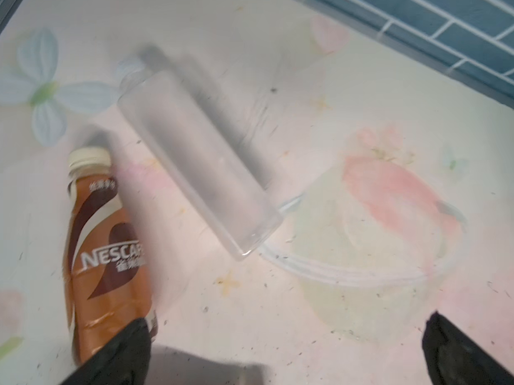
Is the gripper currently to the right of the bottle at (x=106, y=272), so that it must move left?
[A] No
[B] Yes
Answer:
B
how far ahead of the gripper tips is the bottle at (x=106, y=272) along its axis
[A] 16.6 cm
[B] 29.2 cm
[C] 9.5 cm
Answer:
C
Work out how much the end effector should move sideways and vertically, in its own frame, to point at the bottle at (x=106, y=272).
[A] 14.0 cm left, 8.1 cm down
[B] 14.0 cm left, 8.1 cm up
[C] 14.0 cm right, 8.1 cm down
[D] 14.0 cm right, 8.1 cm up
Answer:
A
